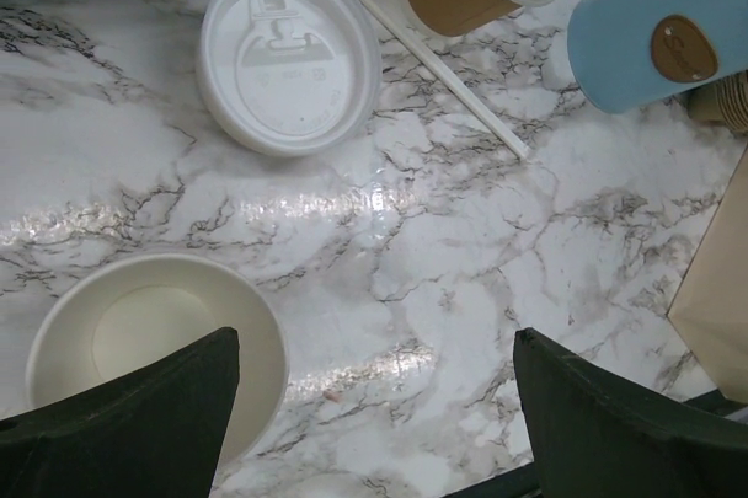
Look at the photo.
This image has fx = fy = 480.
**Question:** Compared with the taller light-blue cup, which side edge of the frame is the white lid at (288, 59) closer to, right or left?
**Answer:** left

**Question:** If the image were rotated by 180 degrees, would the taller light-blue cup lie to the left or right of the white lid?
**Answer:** left

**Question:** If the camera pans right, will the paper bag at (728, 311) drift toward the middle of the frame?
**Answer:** yes

